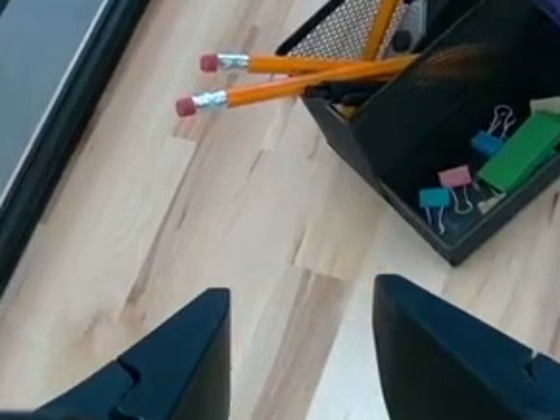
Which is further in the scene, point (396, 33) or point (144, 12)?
point (144, 12)

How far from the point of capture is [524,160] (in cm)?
32.0

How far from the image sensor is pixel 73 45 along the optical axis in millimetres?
1705

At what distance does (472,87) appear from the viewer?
0.32 m

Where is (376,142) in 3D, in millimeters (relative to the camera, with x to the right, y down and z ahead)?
(45, -32, 293)

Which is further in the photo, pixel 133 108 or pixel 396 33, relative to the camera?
pixel 133 108

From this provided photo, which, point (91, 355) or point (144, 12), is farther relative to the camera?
point (144, 12)

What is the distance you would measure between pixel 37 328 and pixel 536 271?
0.30 m

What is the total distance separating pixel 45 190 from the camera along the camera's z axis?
1.397 ft

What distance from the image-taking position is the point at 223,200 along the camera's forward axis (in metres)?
0.38

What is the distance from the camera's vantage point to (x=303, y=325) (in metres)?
0.34

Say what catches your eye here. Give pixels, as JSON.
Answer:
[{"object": "black mesh organizer", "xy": [399, 165]}]

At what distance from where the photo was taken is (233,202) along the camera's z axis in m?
0.38

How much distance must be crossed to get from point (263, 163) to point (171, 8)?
0.16 m

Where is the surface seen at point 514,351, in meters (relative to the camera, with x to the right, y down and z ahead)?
(0.028, 0.017, 0.077)

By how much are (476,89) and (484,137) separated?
1.07 inches

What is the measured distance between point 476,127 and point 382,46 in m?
0.08

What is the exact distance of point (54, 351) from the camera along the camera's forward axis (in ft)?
1.26
